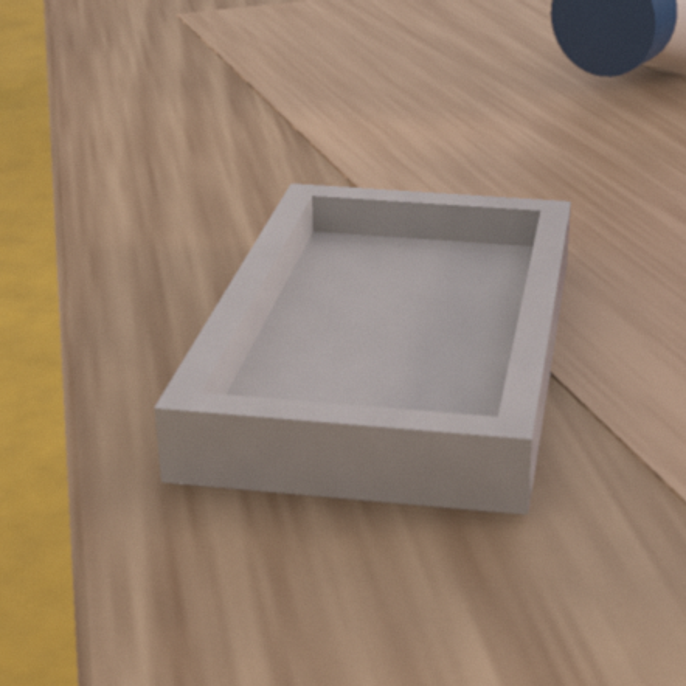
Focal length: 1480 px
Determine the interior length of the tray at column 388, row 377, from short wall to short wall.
8.2cm
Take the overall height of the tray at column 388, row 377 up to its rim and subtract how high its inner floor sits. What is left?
0.8cm
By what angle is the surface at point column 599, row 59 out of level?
90°
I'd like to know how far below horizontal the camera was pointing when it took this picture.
28°
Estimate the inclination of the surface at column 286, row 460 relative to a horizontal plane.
90°
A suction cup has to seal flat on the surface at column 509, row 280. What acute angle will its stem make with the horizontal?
90°
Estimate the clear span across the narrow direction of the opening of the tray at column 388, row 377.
4.7cm
